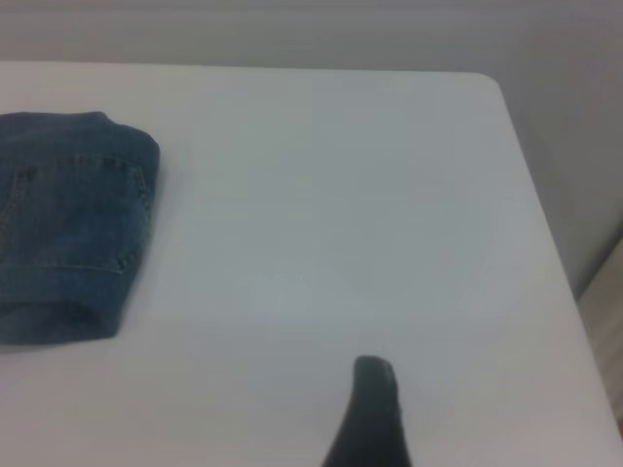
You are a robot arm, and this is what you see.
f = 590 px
I'm trying to figure out if pixel (511, 156) or pixel (570, 324) is closer to the camera. Which? Tell me briefly.
Going with pixel (570, 324).
Depth reading at pixel (375, 172)? No need to be exact. Answer in a sentence.
It's 61 cm away.
Looking at this photo, what's the depth of pixel (74, 404)? No need to be exact. Tell me briefly.
Roughly 44 cm from the viewpoint.
Say the depth of pixel (128, 146). No need to be exact. Tell me briefly.
Around 55 cm.
What's the range from the camera to pixel (416, 141)? No need to be exact. Tell me briefly.
65 cm or so.
